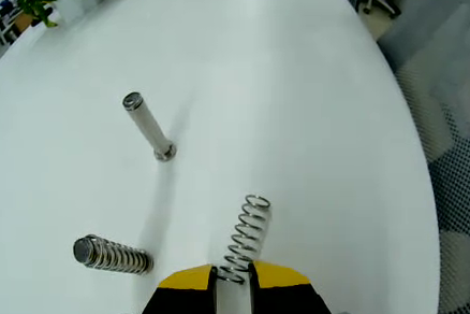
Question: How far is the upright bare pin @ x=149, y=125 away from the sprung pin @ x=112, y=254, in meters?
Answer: 0.078 m

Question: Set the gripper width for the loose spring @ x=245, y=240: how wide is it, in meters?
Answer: 0.020 m

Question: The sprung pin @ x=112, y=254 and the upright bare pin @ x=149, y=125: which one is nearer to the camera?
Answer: The sprung pin

